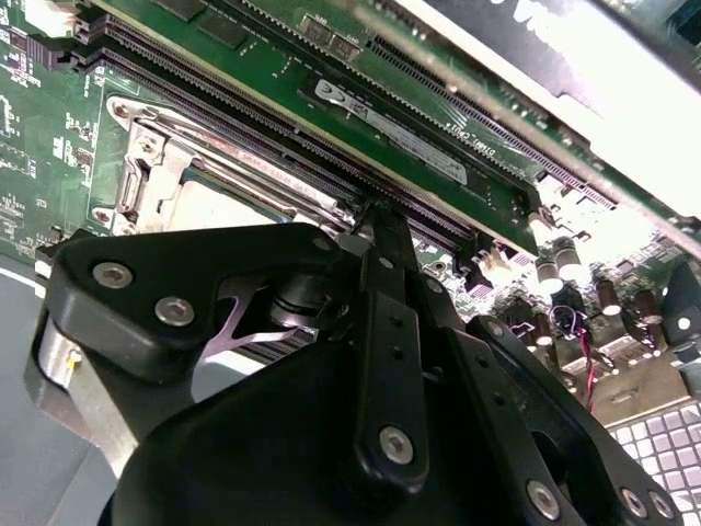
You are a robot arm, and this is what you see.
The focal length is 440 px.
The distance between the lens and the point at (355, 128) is 4in.
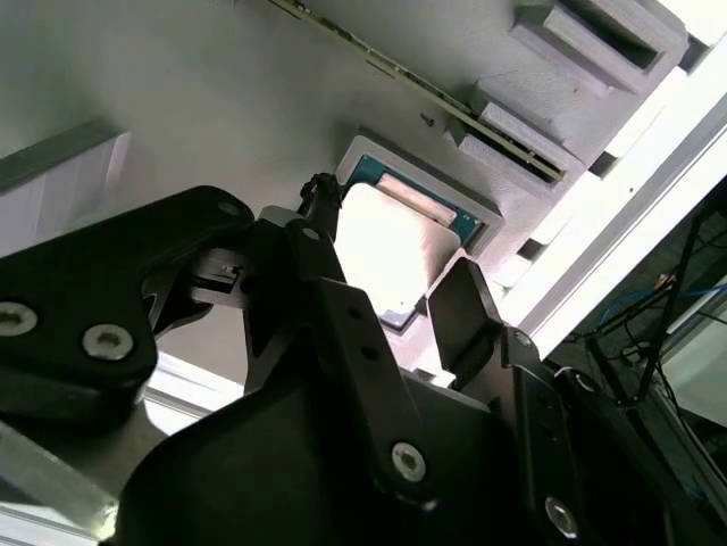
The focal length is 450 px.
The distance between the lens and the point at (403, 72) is 5in.
